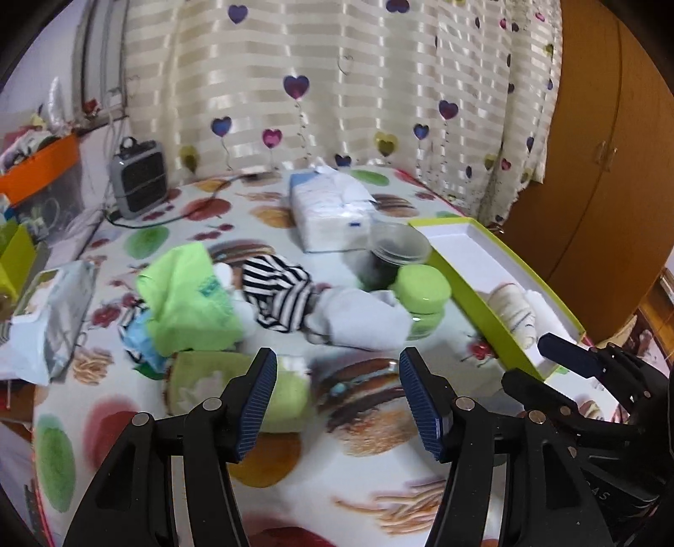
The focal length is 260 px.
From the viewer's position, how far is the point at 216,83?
0.366 meters

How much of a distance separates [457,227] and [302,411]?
0.383 meters

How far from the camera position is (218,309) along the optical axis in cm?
19.4

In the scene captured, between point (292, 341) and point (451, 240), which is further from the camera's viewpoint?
point (451, 240)

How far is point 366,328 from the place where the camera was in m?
0.199

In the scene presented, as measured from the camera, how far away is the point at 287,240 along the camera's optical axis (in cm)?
34.6

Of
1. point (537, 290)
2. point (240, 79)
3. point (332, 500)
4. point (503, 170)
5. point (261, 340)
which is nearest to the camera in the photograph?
point (332, 500)

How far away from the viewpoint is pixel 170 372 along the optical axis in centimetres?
15.6

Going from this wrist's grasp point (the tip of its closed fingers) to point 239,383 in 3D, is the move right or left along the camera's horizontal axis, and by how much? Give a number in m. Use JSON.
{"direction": "left", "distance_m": 0.036}

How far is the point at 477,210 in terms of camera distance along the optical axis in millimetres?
979

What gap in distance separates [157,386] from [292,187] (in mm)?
304

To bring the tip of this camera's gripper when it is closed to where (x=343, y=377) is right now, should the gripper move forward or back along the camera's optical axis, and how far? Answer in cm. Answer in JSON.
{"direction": "forward", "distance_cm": 8.2}

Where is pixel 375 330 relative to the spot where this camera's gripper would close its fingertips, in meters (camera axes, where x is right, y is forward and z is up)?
(0.031, 0.070, 0.000)

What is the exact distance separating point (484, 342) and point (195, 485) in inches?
11.43

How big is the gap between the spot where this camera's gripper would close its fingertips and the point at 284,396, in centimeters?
5.9

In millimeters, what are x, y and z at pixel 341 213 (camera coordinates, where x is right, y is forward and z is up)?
(6, 301, 86)

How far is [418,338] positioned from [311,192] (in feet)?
0.718

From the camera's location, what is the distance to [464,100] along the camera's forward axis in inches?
22.92

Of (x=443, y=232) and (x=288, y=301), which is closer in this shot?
(x=288, y=301)

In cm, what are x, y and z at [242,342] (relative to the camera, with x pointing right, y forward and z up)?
(-8.6, 22.4, -5.2)

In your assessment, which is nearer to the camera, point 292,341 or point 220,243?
point 292,341

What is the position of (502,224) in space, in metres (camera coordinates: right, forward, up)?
(0.735, 0.958, 0.271)

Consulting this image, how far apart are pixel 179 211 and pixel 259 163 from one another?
0.760ft

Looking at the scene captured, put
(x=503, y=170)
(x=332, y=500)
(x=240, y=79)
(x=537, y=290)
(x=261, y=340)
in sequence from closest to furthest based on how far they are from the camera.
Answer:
(x=332, y=500), (x=261, y=340), (x=537, y=290), (x=240, y=79), (x=503, y=170)

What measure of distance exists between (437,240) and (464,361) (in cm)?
22.0

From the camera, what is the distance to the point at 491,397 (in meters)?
0.202

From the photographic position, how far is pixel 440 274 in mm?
231
